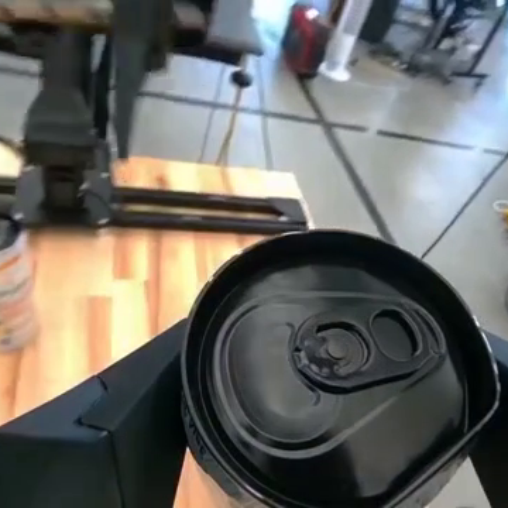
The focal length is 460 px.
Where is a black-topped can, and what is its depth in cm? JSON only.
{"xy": [340, 385], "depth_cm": 8.2}
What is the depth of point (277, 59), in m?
3.472
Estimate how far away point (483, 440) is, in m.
0.085
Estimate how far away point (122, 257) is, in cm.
63.8
